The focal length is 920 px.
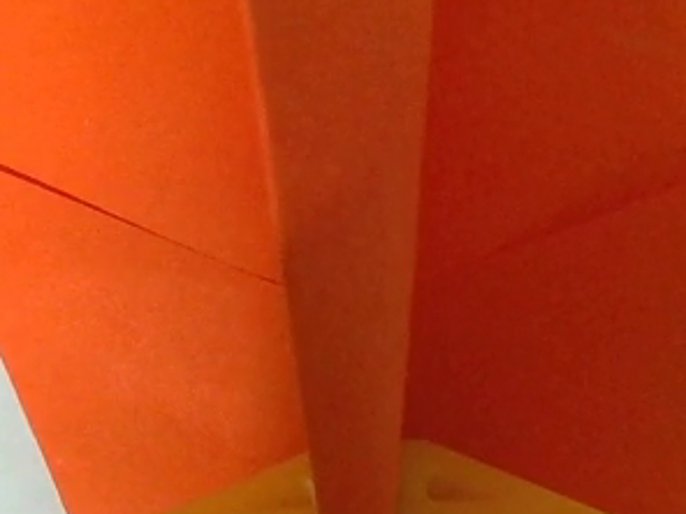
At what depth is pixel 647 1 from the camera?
9.0 centimetres

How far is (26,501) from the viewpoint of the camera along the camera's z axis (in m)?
0.120

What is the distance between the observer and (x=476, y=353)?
9.3 cm

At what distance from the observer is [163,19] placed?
97 millimetres

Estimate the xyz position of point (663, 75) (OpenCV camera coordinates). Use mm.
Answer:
(32, -18, 90)

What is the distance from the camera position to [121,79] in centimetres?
9.8

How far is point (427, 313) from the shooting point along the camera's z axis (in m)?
0.092

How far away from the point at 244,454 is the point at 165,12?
0.048 metres

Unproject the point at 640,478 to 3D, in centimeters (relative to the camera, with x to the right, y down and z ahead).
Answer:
(3.1, 2.3, 9.8)

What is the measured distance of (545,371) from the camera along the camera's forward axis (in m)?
0.094

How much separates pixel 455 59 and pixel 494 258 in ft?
0.067

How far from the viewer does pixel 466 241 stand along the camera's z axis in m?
0.091

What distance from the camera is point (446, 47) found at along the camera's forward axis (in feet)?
0.297

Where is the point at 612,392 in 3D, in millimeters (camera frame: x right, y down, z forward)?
(27, 14, 95)
